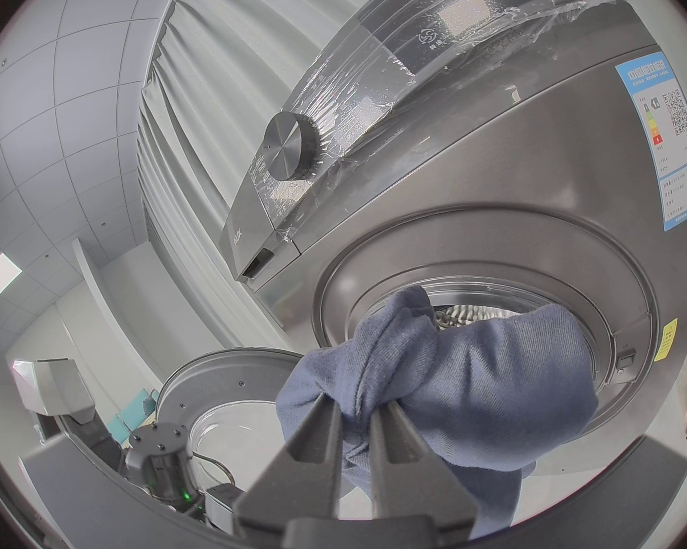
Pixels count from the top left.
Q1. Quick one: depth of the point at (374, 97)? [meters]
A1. 0.108

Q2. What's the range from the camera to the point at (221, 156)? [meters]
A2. 0.933

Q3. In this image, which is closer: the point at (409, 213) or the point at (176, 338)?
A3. point at (409, 213)

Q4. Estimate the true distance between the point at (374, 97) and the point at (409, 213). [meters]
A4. 0.085

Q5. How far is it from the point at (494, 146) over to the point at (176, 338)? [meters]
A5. 3.826

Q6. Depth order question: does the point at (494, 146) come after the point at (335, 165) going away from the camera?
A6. No

